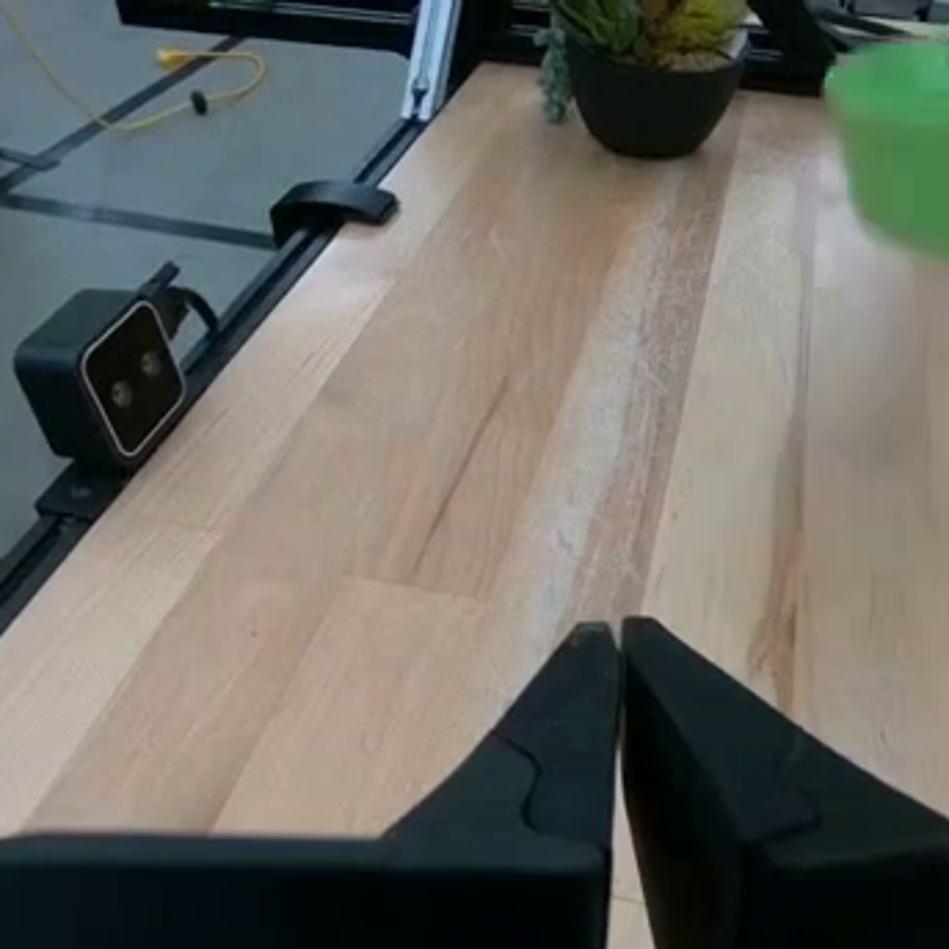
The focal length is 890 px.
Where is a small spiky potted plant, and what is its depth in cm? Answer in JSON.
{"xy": [641, 53], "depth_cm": 44.4}
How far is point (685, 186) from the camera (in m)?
0.468
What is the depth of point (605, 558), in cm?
28.7
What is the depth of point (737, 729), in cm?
7.4
